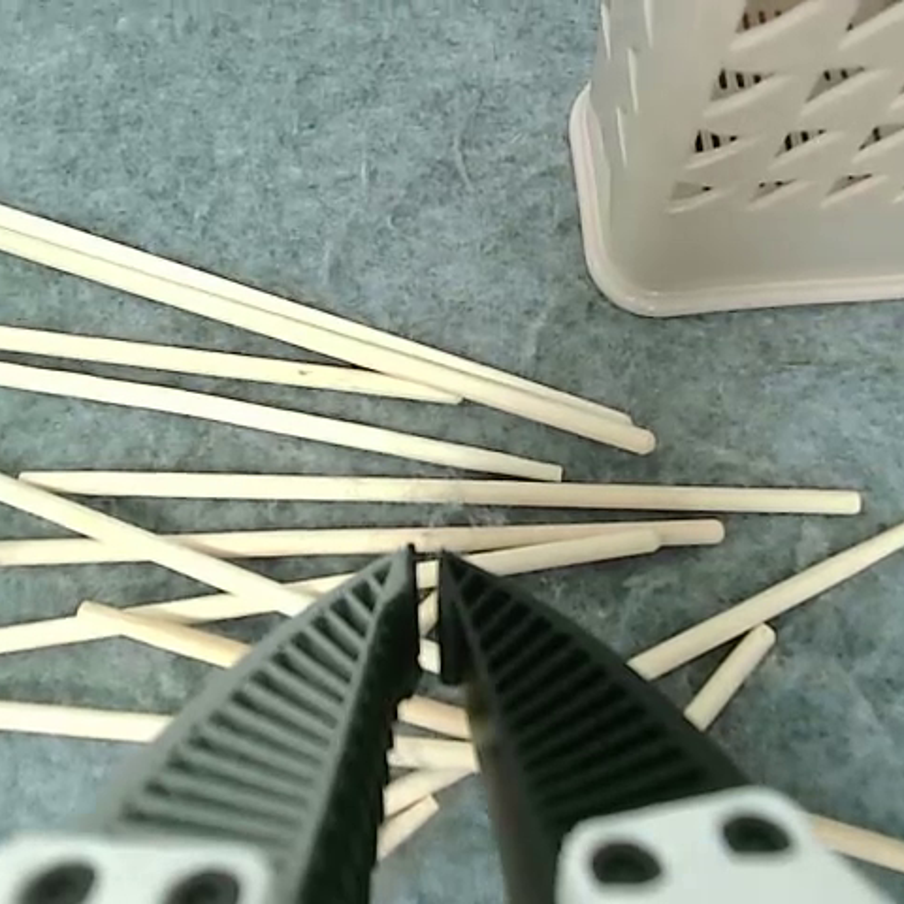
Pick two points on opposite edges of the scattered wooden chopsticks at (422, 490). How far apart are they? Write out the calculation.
Real size ≈ 19.6 cm
Edge pixels: (25, 480), (861, 503)
Size in the image = √((861 - 25)² + (503 - 480)²) = 836 px
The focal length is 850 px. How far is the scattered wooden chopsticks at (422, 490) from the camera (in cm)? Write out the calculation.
Distance from the camera = focal length × real size / size in the image = 850 × 19.6 / 836 = 19.9 cm
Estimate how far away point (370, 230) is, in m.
0.22
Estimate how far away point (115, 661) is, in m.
0.19
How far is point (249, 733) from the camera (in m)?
0.09
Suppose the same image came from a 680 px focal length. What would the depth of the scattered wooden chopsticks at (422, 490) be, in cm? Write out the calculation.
Distance from the camera = focal length × real size / size in the image = 680 × 19.6 / 836 = 15.9 cm
